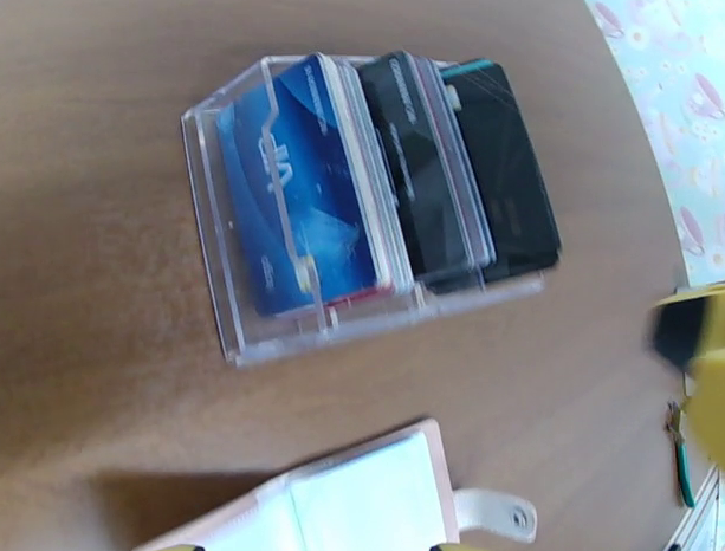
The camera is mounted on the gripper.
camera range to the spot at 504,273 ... 18.7 cm
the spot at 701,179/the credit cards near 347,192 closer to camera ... the credit cards near 347,192
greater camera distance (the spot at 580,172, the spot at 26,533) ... the spot at 580,172
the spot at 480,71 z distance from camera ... 19.0 cm
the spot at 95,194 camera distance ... 16.3 cm
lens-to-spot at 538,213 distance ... 18.5 cm
